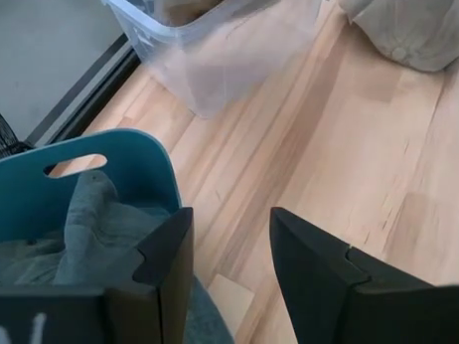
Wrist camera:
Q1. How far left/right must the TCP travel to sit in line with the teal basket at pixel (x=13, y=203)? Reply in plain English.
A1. The lateral shift required before the jaws line up with the teal basket at pixel (x=13, y=203) is 19.0 cm to the left.

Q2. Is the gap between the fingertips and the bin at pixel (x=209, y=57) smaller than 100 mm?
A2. No.

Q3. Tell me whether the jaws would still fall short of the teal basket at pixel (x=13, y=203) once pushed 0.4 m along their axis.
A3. No.

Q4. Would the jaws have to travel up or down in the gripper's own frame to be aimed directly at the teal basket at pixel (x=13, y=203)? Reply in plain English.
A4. In the end effector's frame, pointing straight at the teal basket at pixel (x=13, y=203) requires the gripper to move down.

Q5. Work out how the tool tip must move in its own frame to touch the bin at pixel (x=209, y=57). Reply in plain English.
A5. The TCP reaches the bin at pixel (x=209, y=57) after a tool-frame translation of 0.6 cm to the left, 5.0 cm up and 24.2 cm forward.

